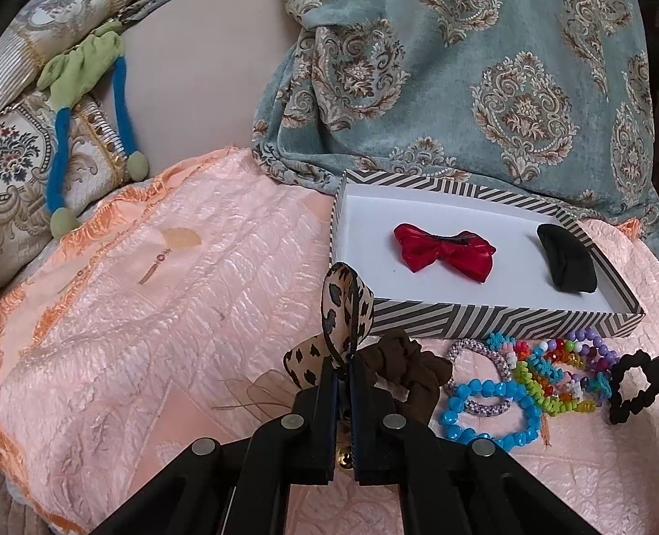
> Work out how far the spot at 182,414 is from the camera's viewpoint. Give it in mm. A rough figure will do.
Roughly 133 millimeters from the viewpoint.
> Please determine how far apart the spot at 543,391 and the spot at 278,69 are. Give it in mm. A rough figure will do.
553 millimeters
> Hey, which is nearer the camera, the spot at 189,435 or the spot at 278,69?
The spot at 189,435 is closer to the camera.
